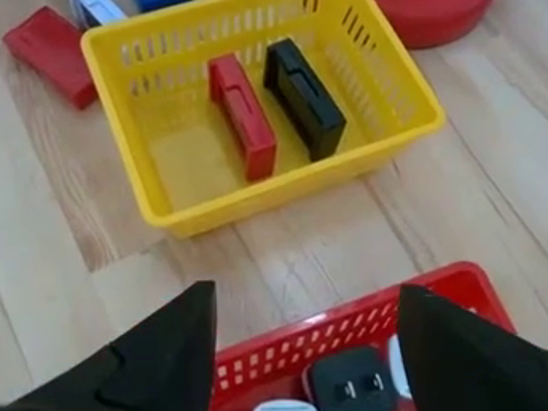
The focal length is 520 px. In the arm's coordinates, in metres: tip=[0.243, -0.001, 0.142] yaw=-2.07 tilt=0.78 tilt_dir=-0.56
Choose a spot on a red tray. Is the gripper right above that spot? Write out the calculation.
Red tray: pixel (262, 365)
Going straight down, the gripper lands at: (264, 384)
Offset right in the image ≈ -0.003 m
Offset up in the image ≈ 0.005 m
Image right, in the arm's axes = (cos(yaw), sin(yaw)) = (cos(-2.07), sin(-2.07)) = (-0.479, -0.878)
Image up, in the arm's axes = (-sin(yaw), cos(yaw)) = (0.878, -0.479)
Move = offset right * image right + offset up * image up = -0.003 * (-0.479, -0.878) + 0.005 * (0.878, -0.479) = (0.006, 0.000) m
New position = tip + move = (0.243, -0.001) + (0.006, 0.000) = (0.249, -0.001) m
Distance to move = sqrt(0.006^2 + 0.000^2) = 0.006 m
Lined up (within 0.02 m)? 0.006 < 0.02, so yes
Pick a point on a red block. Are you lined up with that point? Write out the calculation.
Red block: pixel (42, 40)
Going straight down, the gripper lands at: (264, 384)
Offset right in the image ≈ -0.132 m
Offset up in the image ≈ 0.189 m
Image right, in the arm's axes = (cos(yaw), sin(yaw)) = (cos(-2.07), sin(-2.07)) = (-0.479, -0.878)
Image up, in the arm's axes = (-sin(yaw), cos(yaw)) = (0.878, -0.479)
Move = offset right * image right + offset up * image up = -0.132 * (-0.479, -0.878) + 0.189 * (0.878, -0.479) = (0.229, 0.025) m
New position = tip + move = (0.243, -0.001) + (0.229, 0.025) = (0.472, 0.024) m
Distance to move = sqrt(0.229^2 + 0.025^2) = 0.230 m
Lined up (within 0.02 m)? 0.230 >= 0.02, so no
